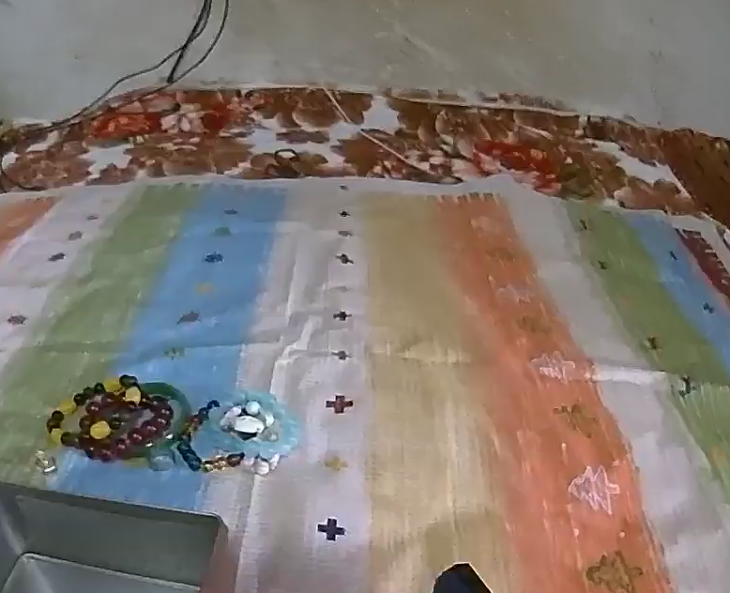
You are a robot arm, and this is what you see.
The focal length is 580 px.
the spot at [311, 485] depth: 35.6 centimeters.
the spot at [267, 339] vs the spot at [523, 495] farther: The spot at [267, 339].
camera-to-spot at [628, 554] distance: 32.8 centimeters.
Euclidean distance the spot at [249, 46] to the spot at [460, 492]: 91.4 centimeters.
